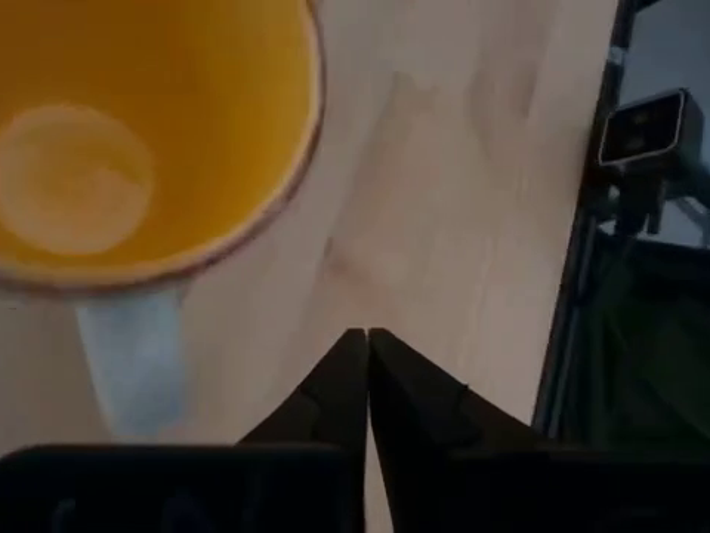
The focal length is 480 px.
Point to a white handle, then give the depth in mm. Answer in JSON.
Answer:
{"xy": [133, 356], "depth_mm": 164}

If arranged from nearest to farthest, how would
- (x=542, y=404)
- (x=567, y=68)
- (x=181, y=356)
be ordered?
(x=181, y=356)
(x=542, y=404)
(x=567, y=68)

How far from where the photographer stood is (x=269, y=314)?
19.3 centimetres

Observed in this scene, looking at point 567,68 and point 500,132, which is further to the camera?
point 567,68

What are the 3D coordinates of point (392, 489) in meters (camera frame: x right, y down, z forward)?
(0.006, 0.038, 0.081)

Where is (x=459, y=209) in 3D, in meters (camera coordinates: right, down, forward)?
(0.055, -0.030, 0.257)

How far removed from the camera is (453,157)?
10.22 inches

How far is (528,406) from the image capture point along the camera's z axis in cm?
27.0

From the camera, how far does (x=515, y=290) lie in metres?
0.27

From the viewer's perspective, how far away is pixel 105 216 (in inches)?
6.39

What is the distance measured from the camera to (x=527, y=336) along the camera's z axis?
0.28 meters

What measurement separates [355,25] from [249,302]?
0.476ft

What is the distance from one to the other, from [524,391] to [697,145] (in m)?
0.17

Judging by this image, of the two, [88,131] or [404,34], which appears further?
[404,34]

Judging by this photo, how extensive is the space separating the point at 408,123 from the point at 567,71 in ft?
0.49

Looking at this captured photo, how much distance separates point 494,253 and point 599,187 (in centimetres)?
10.0

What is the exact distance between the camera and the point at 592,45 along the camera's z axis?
0.34 m

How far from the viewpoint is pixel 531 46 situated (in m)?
0.31
